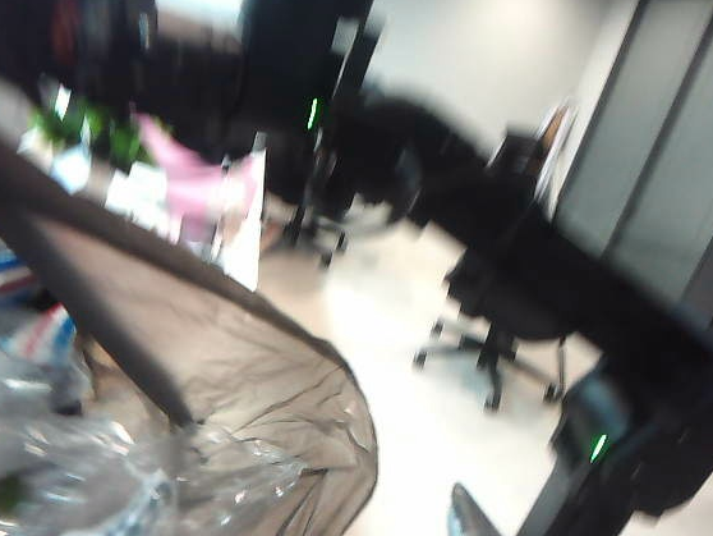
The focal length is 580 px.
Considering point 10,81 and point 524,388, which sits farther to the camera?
point 524,388

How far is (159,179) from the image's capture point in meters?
1.348

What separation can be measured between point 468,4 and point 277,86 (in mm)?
4664

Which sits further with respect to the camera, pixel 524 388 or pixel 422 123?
pixel 524 388

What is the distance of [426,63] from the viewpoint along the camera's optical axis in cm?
449.8

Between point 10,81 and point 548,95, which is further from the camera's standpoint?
point 548,95

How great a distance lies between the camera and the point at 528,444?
2328 millimetres

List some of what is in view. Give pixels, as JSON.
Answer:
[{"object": "black garbage bag", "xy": [291, 425]}]

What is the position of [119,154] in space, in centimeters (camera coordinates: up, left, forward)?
(25.9, 54.0, 133.8)

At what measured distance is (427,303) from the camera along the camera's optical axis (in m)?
3.369

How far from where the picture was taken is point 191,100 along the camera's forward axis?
26.2 centimetres

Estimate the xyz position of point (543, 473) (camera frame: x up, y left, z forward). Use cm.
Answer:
(-77.9, -70.8, 218.9)

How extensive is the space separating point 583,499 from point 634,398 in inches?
2.94

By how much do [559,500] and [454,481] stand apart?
1747 millimetres

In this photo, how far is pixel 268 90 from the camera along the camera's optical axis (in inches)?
10.76

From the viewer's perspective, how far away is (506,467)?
7.093ft

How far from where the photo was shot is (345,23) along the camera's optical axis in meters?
0.270

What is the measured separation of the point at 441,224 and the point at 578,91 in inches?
206.60
